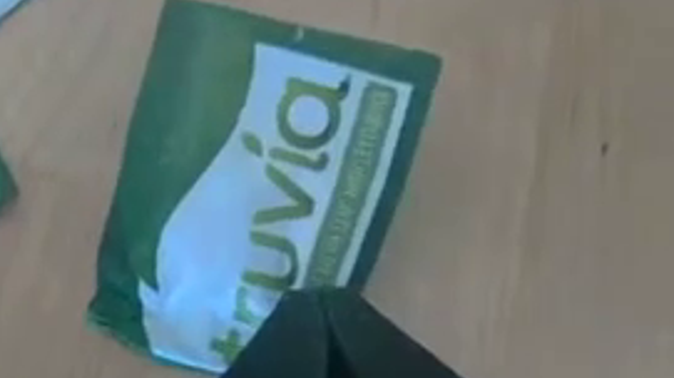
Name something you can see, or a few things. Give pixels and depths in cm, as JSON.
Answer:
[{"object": "green-and-white paper Truvia sachet", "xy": [262, 177], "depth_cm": 11.3}]

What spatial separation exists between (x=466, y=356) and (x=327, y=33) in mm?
48

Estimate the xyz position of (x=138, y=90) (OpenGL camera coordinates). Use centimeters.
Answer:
(-3.2, 1.6, -12.6)

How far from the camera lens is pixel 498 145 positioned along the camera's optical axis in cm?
12.5

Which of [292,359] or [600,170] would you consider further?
[600,170]

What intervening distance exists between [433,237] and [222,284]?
31 mm

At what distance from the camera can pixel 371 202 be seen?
0.12 meters

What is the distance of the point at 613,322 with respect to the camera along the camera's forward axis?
4.56 inches

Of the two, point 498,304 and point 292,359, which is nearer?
point 292,359

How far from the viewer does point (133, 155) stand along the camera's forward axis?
0.375 ft

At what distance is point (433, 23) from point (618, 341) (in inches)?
2.16

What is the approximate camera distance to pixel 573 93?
12.8 centimetres

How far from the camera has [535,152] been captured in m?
0.12

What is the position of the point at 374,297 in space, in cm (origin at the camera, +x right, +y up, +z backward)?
(0.5, -1.5, -11.5)

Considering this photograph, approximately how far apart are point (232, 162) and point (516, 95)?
4.5 cm

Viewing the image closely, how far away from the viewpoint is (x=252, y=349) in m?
0.09

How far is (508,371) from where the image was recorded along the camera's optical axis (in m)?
0.11
